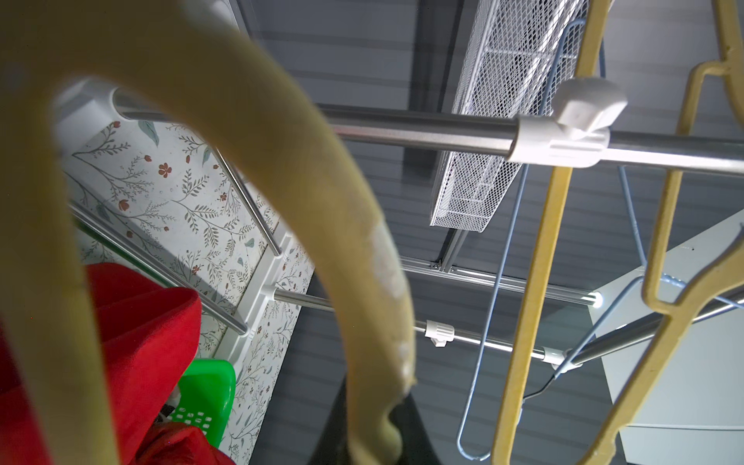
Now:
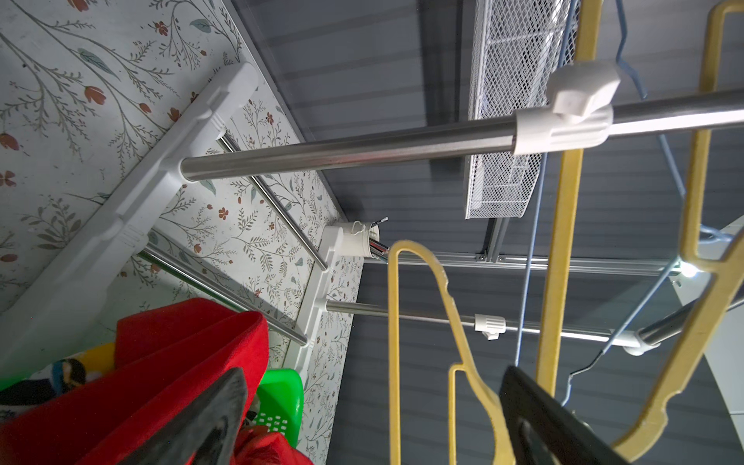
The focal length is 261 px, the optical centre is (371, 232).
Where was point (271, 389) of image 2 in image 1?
[198, 381]
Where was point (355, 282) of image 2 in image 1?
[307, 273]
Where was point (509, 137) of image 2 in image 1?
[508, 141]
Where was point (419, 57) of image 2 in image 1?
[411, 52]
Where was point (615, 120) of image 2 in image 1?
[610, 144]
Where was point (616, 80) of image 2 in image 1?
[624, 102]
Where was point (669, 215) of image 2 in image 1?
[597, 252]
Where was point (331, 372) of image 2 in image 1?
[269, 366]
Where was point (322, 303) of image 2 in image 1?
[270, 291]
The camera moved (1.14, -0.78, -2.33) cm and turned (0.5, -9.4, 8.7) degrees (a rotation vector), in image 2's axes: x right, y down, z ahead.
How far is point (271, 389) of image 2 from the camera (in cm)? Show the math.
In image 1: (198, 381)
Lens distortion: small, but non-square pixels can throw off triangulation
Depth by eye ~ 38.7 cm
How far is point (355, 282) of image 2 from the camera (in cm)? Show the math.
In image 1: (307, 273)
Lens distortion: small
Corrected for the turn = (307, 273) rotated by (-0.5, 9.4, -8.7) degrees = (358, 280)
Parallax in x = 358 - 355 = 3 px, too small to triangulate
Depth by eye ~ 89.0 cm
